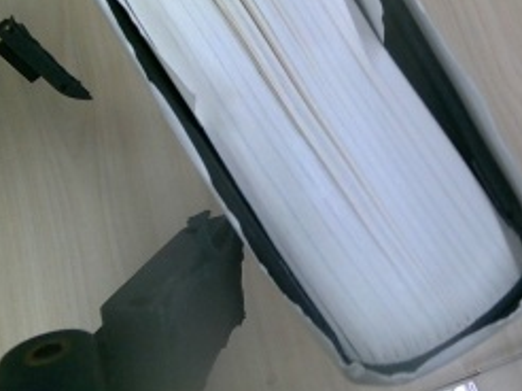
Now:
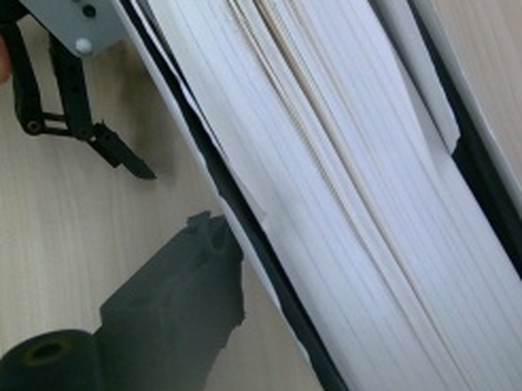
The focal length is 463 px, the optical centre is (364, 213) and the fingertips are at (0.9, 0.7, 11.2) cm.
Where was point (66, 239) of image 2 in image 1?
[60, 234]
